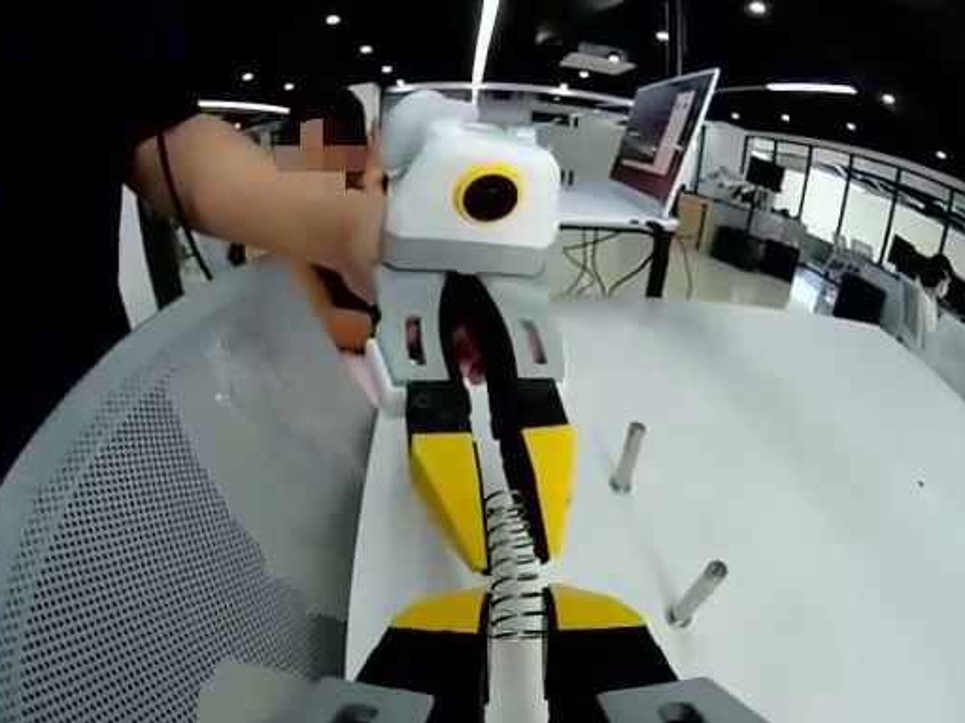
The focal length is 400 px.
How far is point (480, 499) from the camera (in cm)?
13.1
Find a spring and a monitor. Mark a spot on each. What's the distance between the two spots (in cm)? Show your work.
Spring: pixel (518, 612), depth: about 11.4 cm
Monitor: pixel (765, 176), depth: about 333.0 cm
Difference in the image plane: about 418.3 cm
Depth difference = 333.0 - 11.4 = 321.6 cm
Straight-line distance = sqrt(difference in the image plane^2 + depth difference^2) = sqrt(418.3^2 + 321.6^2) = 527.6 cm
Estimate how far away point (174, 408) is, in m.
0.162
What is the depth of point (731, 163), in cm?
435.4
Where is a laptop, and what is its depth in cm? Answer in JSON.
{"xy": [641, 191], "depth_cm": 53.8}
